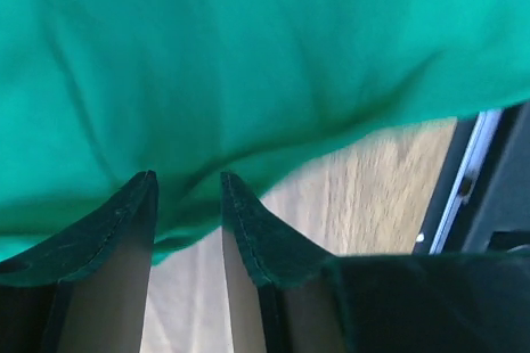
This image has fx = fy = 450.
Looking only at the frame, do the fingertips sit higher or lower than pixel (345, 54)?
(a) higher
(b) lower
b
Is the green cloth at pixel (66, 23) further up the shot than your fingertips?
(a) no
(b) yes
b
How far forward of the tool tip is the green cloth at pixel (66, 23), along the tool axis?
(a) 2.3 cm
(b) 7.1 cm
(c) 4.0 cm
a
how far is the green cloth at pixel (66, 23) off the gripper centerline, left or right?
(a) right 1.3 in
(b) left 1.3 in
b
